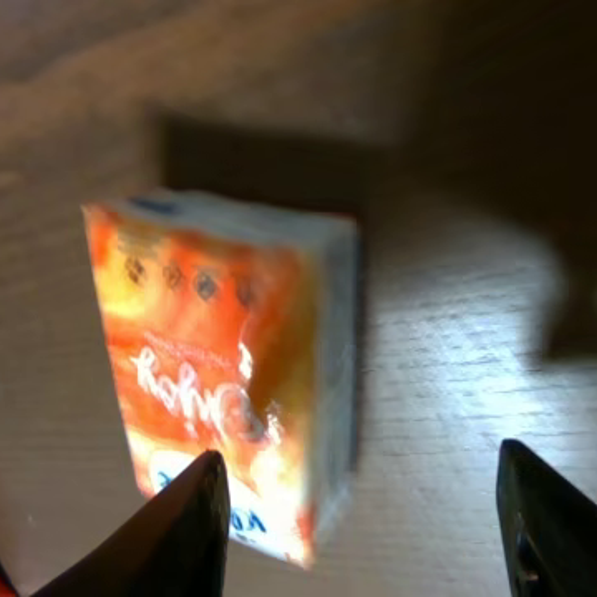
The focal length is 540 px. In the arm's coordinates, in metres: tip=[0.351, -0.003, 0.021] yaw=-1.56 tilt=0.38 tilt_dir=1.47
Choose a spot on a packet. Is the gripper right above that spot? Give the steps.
Packet: at (226, 274)
Going straight down, the gripper lands at: (406, 396)
Offset right in the picture ≈ -0.026 m
Offset up in the picture ≈ 0.035 m
Picture right, in the arm's axes = (cos(yaw), sin(yaw)) = (cos(-1.56), sin(-1.56)) = (0.011, -1.000)
Picture up, in the arm's axes = (-sin(yaw), cos(yaw)) = (1.000, 0.011)
Move = offset right * picture right + offset up * picture up = -0.026 * (0.011, -1.000) + 0.035 * (1.000, 0.011) = (0.035, 0.026) m
New position = tip + move = (0.351, -0.003) + (0.035, 0.026) = (0.386, 0.023) m
Distance to move = sqrt(0.035^2 + 0.026^2) = 0.044 m
Lined up (within 0.02 m)? 0.044 >= 0.02, so no
